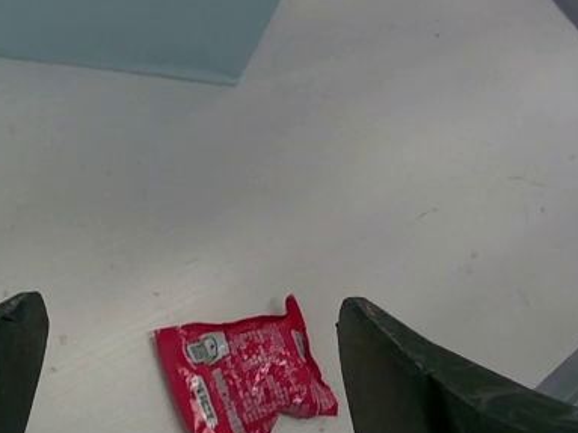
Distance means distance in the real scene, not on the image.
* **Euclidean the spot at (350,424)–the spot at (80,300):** 8 in.
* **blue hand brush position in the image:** Can't see any blue hand brush.
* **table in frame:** Yes.
